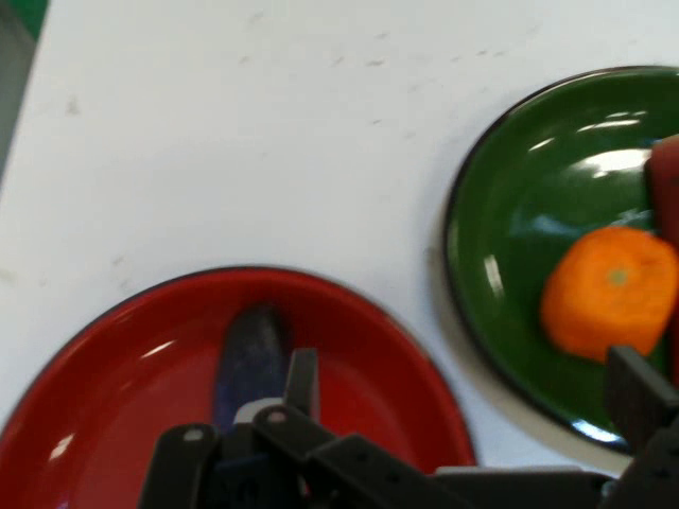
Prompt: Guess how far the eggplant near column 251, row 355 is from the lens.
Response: Measured from the camera, the eggplant near column 251, row 355 is 0.321 m away.

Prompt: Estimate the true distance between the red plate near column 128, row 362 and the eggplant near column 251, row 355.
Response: From the red plate near column 128, row 362 to the eggplant near column 251, row 355 it is 0.083 m.

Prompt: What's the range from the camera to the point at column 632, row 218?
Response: In this image, the depth of the point at column 632, row 218 is roughly 0.370 m.

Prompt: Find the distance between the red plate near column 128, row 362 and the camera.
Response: The z-distance from the camera to the red plate near column 128, row 362 is 0.359 m.

